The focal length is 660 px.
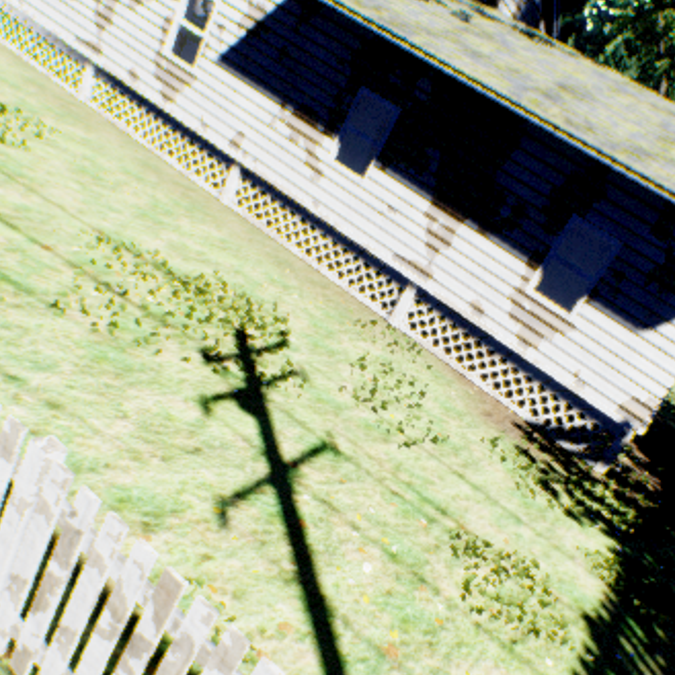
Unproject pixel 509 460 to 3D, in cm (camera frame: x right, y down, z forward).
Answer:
(272, 196, 993)

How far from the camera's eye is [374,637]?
493 cm

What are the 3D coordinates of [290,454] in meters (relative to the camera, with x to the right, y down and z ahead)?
(-0.48, 1.27, 6.95)

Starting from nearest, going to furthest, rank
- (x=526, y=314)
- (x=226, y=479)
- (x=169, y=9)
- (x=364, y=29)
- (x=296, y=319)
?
(x=226, y=479) < (x=296, y=319) < (x=526, y=314) < (x=364, y=29) < (x=169, y=9)

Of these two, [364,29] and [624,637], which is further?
[364,29]

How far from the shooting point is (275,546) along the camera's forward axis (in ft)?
17.8

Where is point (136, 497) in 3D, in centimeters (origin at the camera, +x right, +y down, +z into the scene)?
(-156, 129, 523)

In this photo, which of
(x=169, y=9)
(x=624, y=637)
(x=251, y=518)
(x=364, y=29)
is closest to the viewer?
(x=251, y=518)

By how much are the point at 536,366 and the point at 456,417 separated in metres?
2.36

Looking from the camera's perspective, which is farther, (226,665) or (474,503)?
(474,503)

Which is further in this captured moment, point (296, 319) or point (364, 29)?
point (364, 29)

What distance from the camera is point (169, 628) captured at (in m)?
2.89

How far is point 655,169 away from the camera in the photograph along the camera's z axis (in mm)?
10367

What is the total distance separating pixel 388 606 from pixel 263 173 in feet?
37.1

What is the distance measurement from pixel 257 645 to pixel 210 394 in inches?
134

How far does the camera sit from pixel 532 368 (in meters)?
12.2

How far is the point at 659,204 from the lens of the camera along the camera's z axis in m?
10.9

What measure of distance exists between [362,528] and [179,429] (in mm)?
1997

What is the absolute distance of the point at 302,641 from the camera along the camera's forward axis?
457 cm

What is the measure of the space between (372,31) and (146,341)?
7.65 m

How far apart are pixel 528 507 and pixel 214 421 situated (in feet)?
14.8

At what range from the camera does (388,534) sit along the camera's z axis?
640 cm

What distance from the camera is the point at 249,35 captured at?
15.1m
